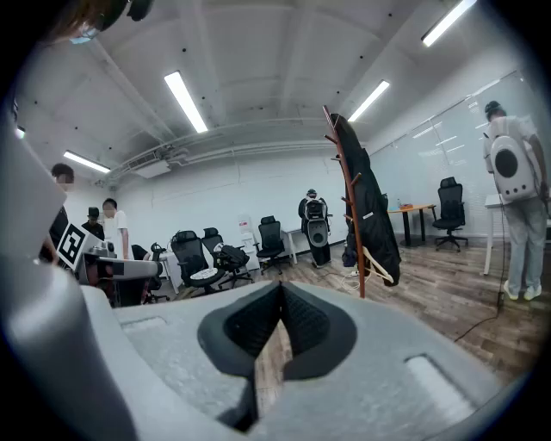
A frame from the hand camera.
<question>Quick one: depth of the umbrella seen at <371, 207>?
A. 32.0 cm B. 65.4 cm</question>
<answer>B.</answer>
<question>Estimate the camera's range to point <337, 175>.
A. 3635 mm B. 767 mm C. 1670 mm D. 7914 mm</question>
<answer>A.</answer>
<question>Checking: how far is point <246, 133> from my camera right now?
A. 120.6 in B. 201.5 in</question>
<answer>A.</answer>
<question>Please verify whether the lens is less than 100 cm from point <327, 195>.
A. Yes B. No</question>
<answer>B.</answer>
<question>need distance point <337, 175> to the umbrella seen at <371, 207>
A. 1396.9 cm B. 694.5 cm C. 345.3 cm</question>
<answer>C.</answer>
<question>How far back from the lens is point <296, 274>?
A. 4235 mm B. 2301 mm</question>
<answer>B.</answer>
